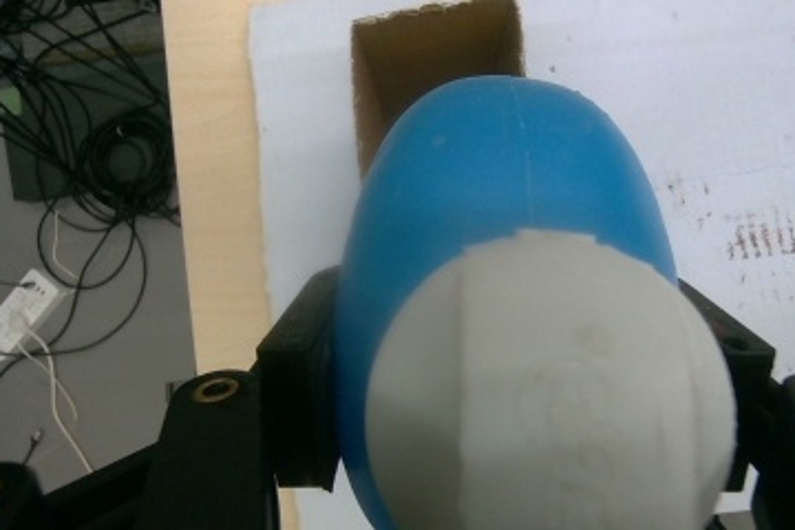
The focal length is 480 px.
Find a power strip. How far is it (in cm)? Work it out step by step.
Position in the image: (18, 316)
Edges: (5, 301), (37, 328)
Span in pixels = sqrt((37 - 5)**2 + (328 - 301)**2) = 42 px
Physical span ~ 10.4 cm
Distance = focal length * physical span / span in pixels = 480 * 10.4 / 42 = 118.9 cm
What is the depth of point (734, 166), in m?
0.429
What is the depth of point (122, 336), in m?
1.150
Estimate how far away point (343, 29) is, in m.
0.445
